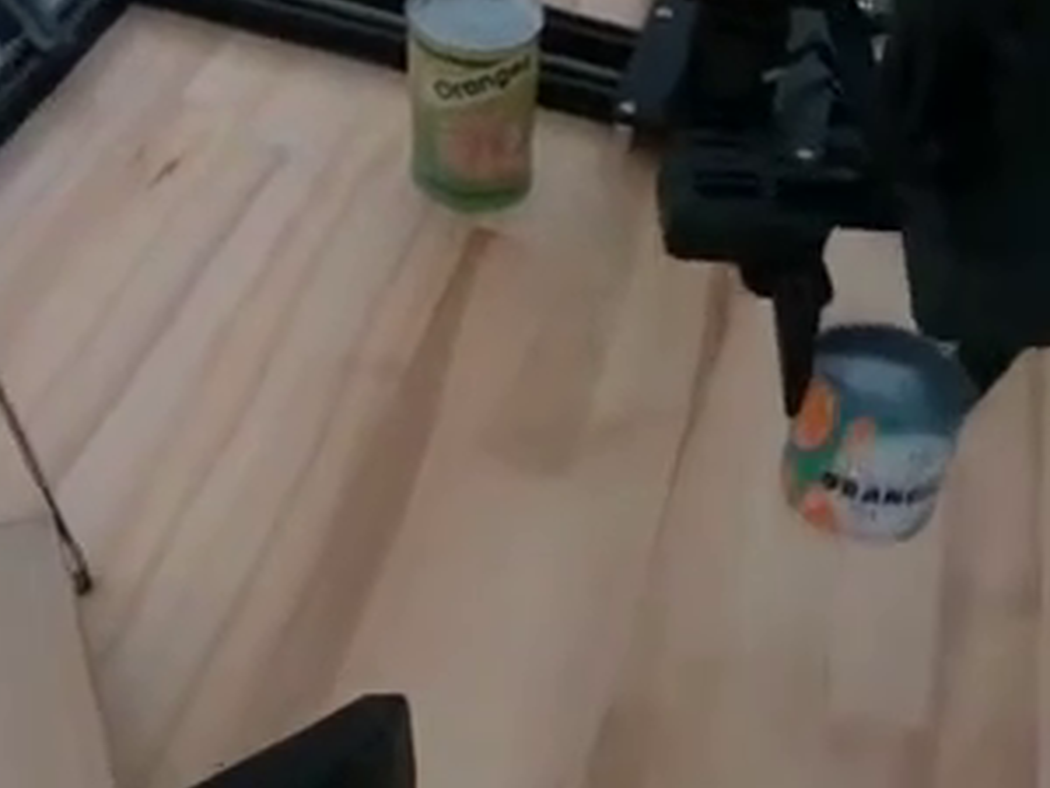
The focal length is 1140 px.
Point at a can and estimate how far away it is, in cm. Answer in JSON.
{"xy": [474, 15], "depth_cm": 56.3}
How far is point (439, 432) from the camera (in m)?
0.540
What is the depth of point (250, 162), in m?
0.624
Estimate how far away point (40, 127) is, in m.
0.613
